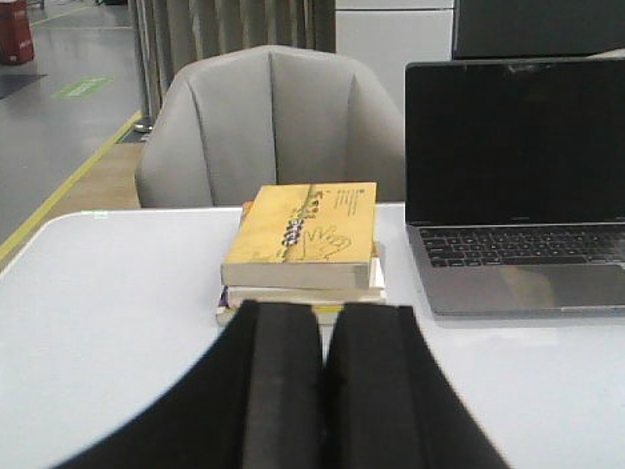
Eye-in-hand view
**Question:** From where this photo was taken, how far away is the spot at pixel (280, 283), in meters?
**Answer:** The camera is 0.64 meters from the spot at pixel (280, 283).

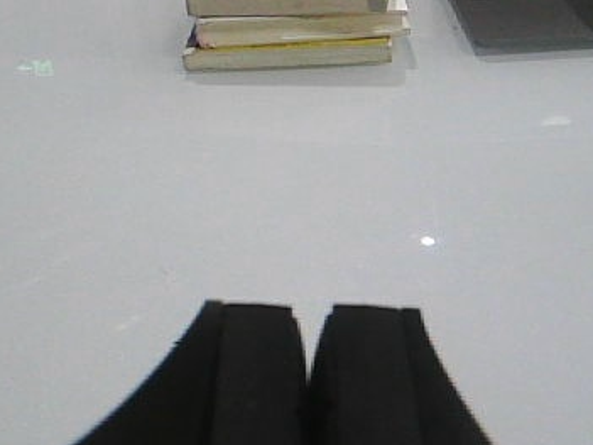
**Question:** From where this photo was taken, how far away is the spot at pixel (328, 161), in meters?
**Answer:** The camera is 0.49 meters from the spot at pixel (328, 161).

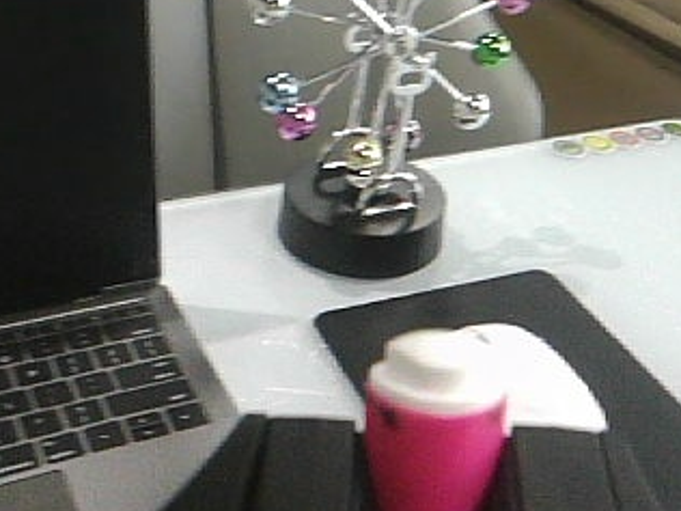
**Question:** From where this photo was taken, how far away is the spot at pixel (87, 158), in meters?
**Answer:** The camera is 0.55 meters from the spot at pixel (87, 158).

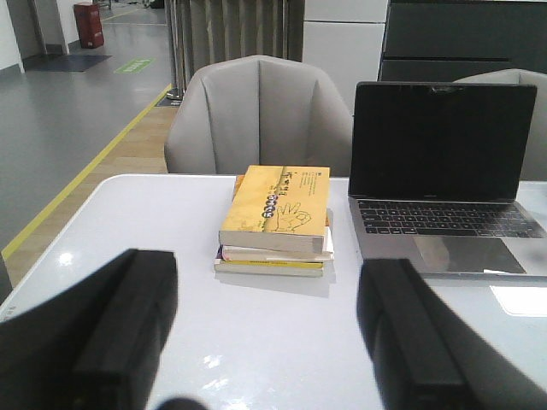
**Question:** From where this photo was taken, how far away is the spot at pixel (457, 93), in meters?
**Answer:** The camera is 0.71 meters from the spot at pixel (457, 93).

